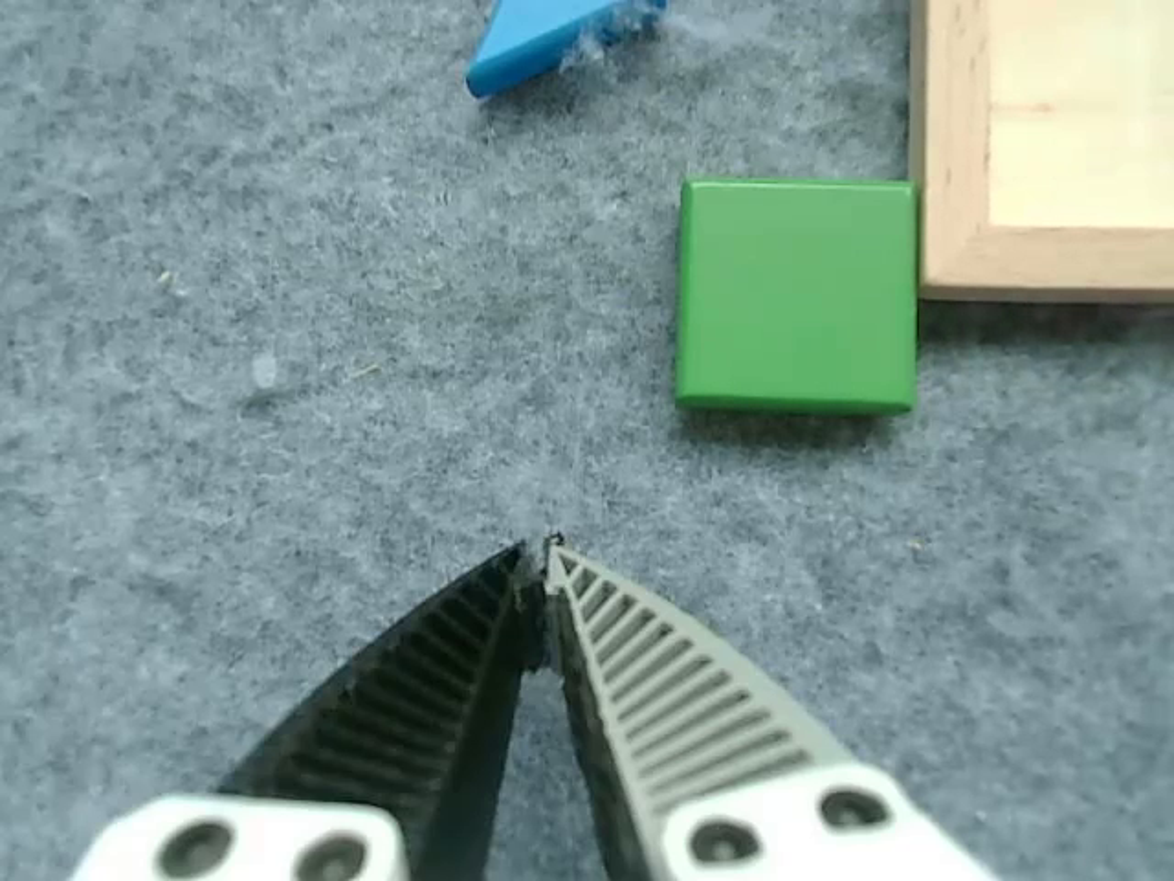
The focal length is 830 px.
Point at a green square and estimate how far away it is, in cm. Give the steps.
Pixel: (795, 296)
Edges: (680, 295), (916, 298)
Apparent span = √((916 − 680)² + (298 − 295)²) = 236 px
Physical span ≈ 3.5 cm
Distance = focal length × physical span ÷ apparent span = 830 × 3.5 ÷ 236 = 12.3 cm
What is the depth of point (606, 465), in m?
0.135
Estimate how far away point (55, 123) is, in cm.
14.5
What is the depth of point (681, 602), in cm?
13.3
